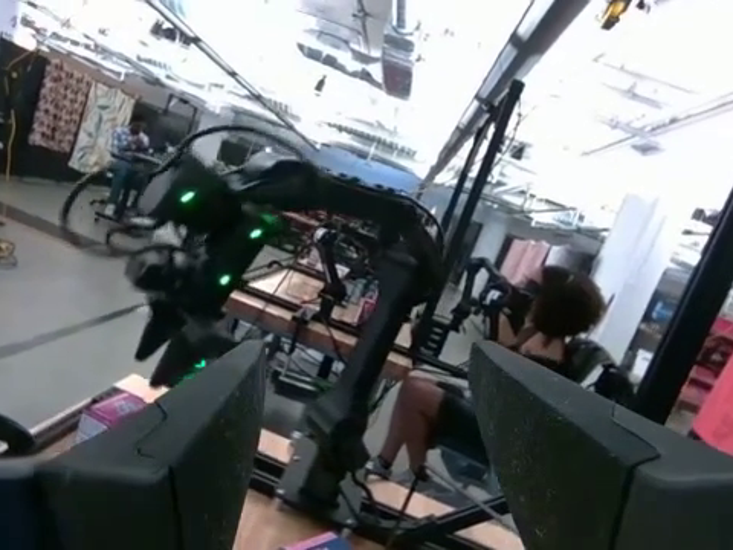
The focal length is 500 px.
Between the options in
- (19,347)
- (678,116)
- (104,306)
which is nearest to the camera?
(19,347)

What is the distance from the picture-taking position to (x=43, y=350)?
8.705ft

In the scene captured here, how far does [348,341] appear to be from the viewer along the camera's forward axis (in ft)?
5.81

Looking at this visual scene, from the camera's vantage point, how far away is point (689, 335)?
64.9 centimetres

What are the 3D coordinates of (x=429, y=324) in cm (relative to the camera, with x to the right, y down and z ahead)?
(25.3, 20.2, 203.7)

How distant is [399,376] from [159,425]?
173.4cm

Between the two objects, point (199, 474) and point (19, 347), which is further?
point (19, 347)

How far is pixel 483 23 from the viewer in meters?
4.42

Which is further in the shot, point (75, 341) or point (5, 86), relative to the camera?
point (5, 86)

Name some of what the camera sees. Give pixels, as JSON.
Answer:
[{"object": "seated person", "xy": [556, 330]}]

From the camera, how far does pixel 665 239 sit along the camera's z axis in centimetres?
464.1

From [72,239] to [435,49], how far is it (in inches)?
164.72

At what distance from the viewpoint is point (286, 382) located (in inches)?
107.63

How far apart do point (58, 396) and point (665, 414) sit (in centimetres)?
254.4

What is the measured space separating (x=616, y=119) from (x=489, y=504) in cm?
528.5

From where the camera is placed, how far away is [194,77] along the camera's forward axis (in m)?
5.33

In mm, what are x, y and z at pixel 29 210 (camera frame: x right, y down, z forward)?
(-3584, -692, 4978)

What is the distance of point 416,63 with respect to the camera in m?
5.28
